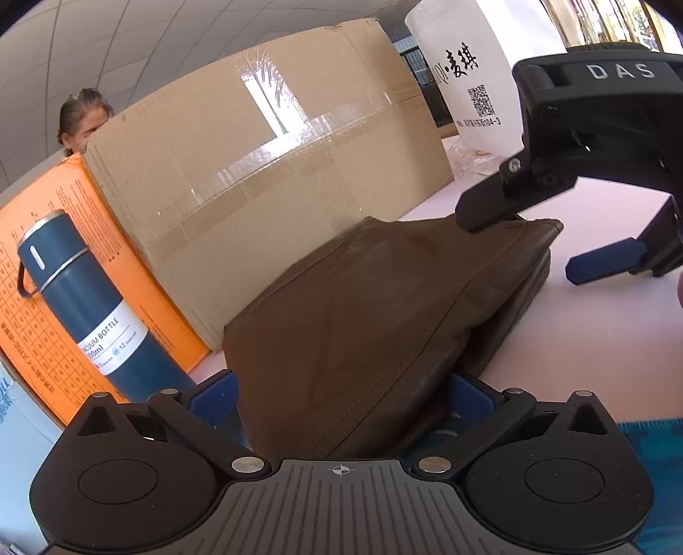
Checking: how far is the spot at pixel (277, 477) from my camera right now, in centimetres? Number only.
5.6
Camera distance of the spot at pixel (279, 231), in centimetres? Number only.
33.8
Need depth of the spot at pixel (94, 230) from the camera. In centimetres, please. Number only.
25.5
